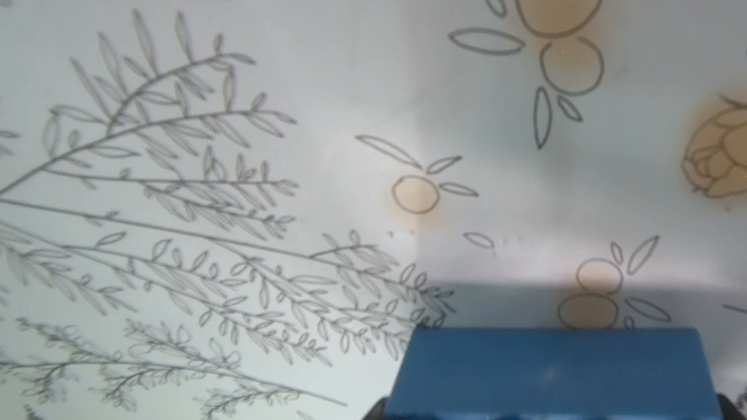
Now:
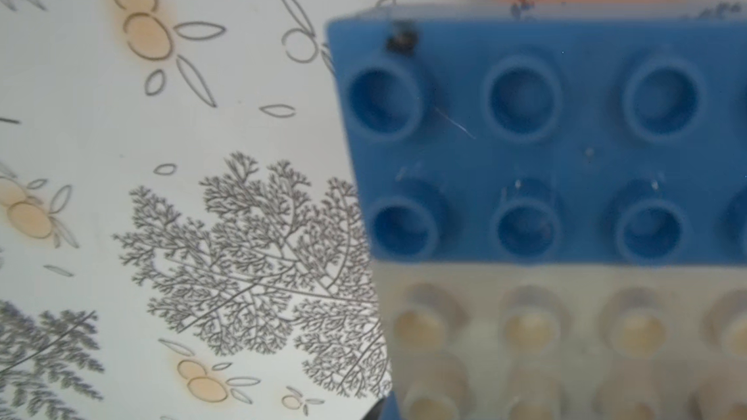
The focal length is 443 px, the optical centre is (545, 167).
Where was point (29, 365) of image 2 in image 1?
out of view
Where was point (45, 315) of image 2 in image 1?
out of view
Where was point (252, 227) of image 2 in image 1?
out of view
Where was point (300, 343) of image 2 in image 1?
out of view
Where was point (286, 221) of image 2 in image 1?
out of view
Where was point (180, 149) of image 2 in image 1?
out of view
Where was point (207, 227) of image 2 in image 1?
out of view
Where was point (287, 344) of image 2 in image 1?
out of view
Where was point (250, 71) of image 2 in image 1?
out of view
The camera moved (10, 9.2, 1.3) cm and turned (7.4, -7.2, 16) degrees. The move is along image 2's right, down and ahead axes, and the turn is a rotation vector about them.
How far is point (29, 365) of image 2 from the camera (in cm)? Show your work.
In image 1: out of view, so can't triangulate
Estimated depth ≈ 12.7 cm
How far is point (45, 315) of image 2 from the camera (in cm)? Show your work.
In image 1: out of view, so can't triangulate
Estimated depth ≈ 12.0 cm
